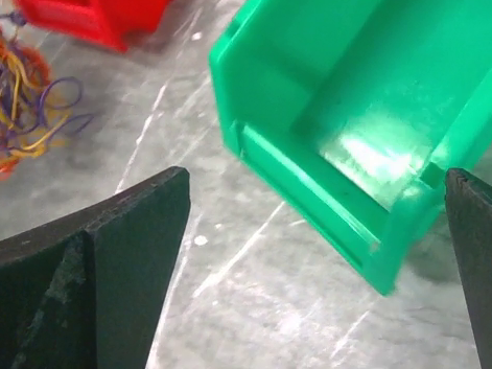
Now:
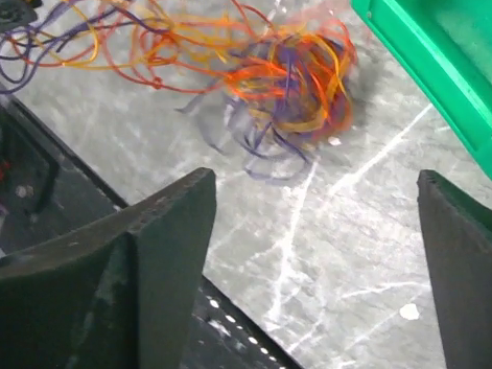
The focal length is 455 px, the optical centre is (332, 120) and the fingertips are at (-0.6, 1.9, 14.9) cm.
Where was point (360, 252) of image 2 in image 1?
[222, 358]
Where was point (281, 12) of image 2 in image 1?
[157, 116]
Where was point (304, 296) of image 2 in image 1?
out of view
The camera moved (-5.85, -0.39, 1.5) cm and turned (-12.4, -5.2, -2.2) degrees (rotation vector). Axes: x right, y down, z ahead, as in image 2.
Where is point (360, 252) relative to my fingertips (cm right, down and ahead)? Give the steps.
In image 1: (222, 358)
Lens distortion: small
Without the rotation = (222, 358) rotated by (12.4, 5.2, 2.2) degrees = (266, 238)
Parallax in x = 266 - 360 = -94 px
Pixels from centre = 266 - 332 = -66 px
Depth = (focal length * move right - pixels from centre * move ahead) / parallax = (455 * (-5.85) - (-66) * 1.5) / (-94) = (-2661.75 - (-99)) / (-94) = -2562.75 / (-94) = 27.3 cm
Right of the camera = (x - centre x) * depth / focal length = (360 - 332) * 27.3 / 455 = 1.7 cm
Down from the camera = (y - centre y) * depth / focal length = (252 - 120) * 27.3 / 455 = 7.9 cm
Offset = (right, down, depth) - fingertips = (1.7, 7.9, 27.3) - (-0.6, 1.9, 14.9) = (2.3, 6.0, 12.4) cm
Between the fingers? no
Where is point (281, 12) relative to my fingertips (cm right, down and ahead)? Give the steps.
In image 1: (157, 116)
Lens distortion: small
Without the rotation = (157, 116) rotated by (12.4, 5.2, 2.2) degrees = (201, 11)
Parallax in x = 201 - 281 = -80 px
Pixels from centre = 201 - 332 = -131 px
Depth = (focal length * move right - pixels from centre * move ahead) / parallax = (455 * (-5.85) - (-131) * 1.5) / (-80) = (-2661.75 - (-196.5)) / (-80) = -2465.25 / (-80) = 30.8 cm
Right of the camera = (x - centre x) * depth / focal length = (281 - 332) * 30.8 / 455 = -3.5 cm
Down from the camera = (y - centre y) * depth / focal length = (12 - 120) * 30.8 / 455 = -7.3 cm
Offset = (right, down, depth) - fingertips = (-3.5, -7.3, 30.8) - (-0.6, 1.9, 14.9) = (-2.9, -9.2, 15.9) cm
Between the fingers? no
